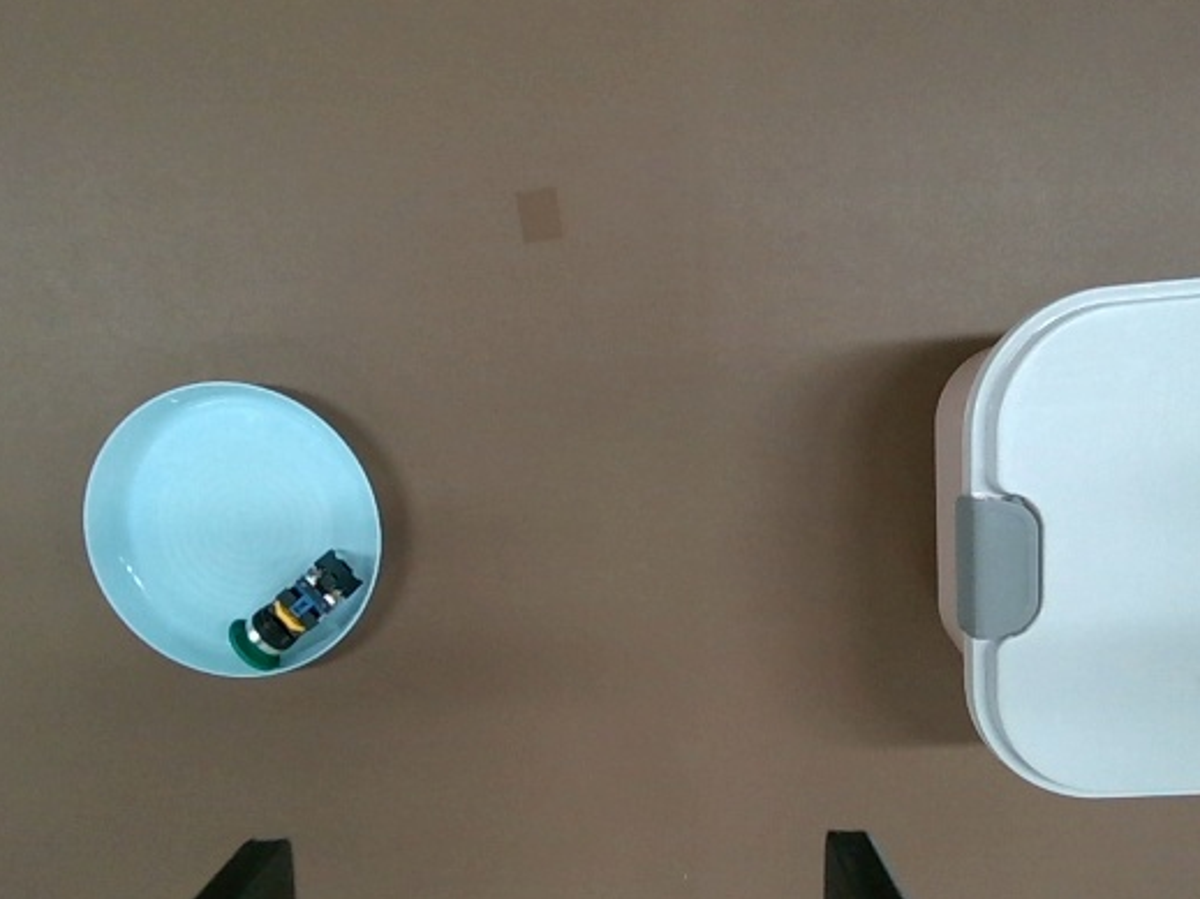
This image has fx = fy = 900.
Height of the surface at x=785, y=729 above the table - 0.0 cm
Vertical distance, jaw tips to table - 39.8 cm
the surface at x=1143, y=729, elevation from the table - 14.5 cm
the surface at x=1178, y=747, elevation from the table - 14.5 cm
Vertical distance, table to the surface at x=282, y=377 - 0.0 cm
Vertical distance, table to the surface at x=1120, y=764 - 14.5 cm
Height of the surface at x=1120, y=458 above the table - 14.7 cm
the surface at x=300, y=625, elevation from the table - 3.9 cm
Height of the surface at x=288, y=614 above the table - 4.0 cm
